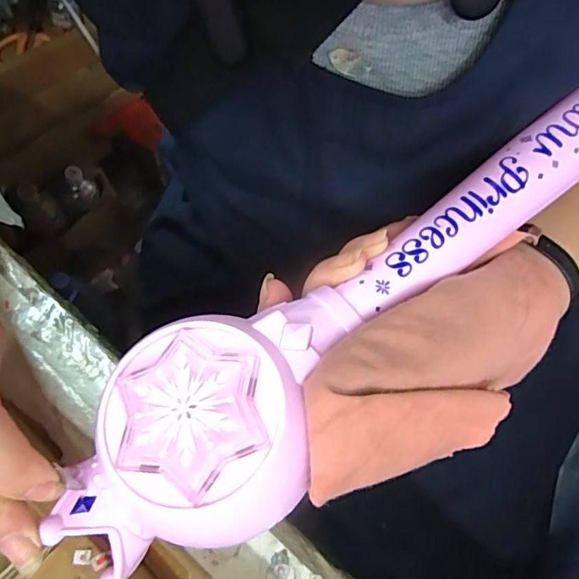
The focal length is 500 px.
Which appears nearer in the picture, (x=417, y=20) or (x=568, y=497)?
(x=417, y=20)

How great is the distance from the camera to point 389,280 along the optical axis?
204 millimetres

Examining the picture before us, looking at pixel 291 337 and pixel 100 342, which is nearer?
pixel 291 337

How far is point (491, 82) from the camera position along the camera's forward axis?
204mm

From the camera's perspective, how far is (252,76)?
0.776ft

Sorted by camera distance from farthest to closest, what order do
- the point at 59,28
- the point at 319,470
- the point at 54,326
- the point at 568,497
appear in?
the point at 59,28 > the point at 568,497 > the point at 54,326 > the point at 319,470

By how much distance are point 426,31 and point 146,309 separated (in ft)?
1.131

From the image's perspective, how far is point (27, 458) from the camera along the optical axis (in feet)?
0.513

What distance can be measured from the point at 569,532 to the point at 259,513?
1.212 feet

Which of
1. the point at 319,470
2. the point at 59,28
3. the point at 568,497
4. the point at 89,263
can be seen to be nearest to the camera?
the point at 319,470

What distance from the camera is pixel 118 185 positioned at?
1.168 m

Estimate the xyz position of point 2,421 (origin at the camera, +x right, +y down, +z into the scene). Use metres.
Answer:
(-0.090, 0.042, 0.152)

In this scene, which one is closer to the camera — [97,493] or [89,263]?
[97,493]

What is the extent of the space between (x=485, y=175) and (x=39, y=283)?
266 mm

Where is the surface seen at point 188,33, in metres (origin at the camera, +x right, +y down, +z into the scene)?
(-0.046, -0.114, 0.230)

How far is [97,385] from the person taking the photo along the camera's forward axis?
0.285m

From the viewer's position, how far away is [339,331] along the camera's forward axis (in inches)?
7.66

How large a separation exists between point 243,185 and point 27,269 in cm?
15.2

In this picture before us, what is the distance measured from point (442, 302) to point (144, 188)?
1106 mm

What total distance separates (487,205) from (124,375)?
16.1 centimetres

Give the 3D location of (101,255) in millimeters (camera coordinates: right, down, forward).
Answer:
(-388, -68, 1025)

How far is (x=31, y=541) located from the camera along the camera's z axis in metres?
0.163

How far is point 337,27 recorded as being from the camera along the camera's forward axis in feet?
0.716
